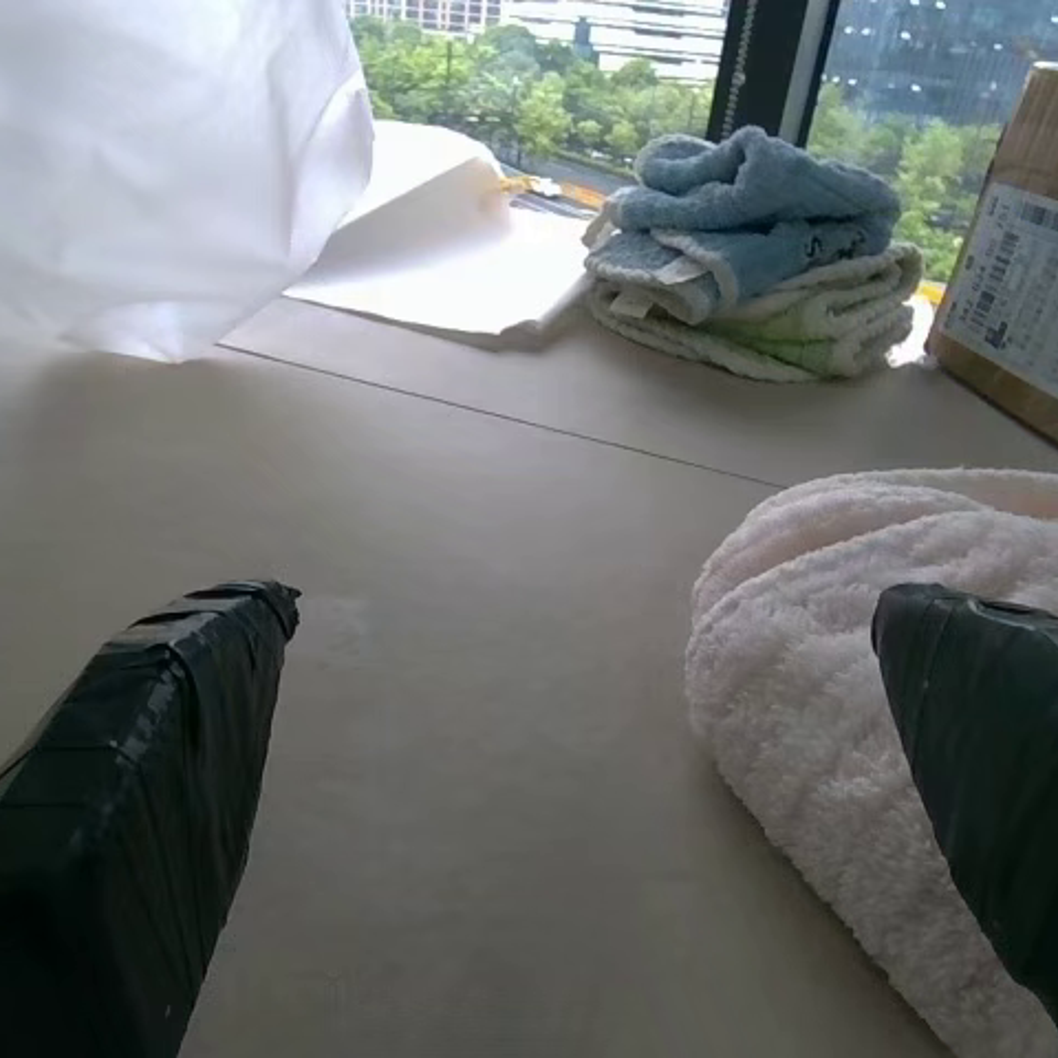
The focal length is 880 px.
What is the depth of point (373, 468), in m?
0.30
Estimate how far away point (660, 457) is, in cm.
33.5
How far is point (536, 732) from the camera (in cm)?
19.8
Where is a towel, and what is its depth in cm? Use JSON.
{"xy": [728, 219], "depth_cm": 41.9}
